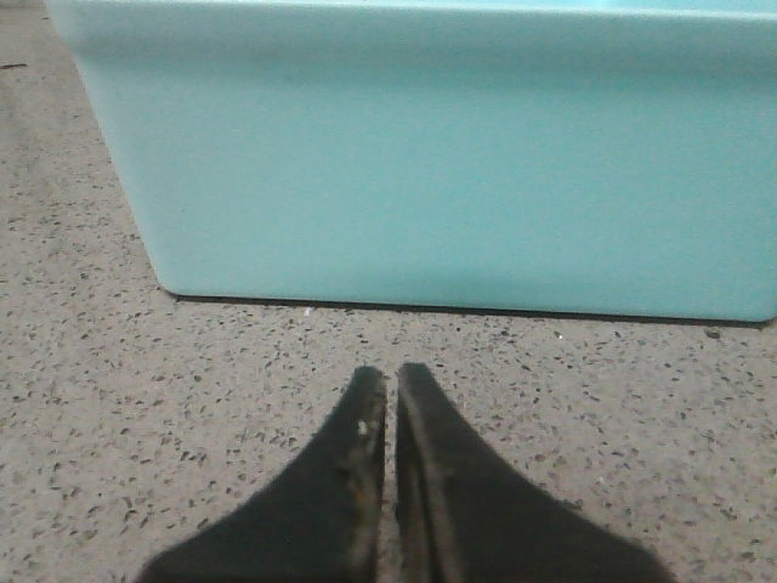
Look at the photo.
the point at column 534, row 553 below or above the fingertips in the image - below
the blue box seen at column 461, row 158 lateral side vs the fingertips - right
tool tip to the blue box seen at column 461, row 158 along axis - 73 mm
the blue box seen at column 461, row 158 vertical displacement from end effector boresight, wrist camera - up: 41 mm
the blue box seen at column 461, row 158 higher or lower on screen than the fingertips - higher
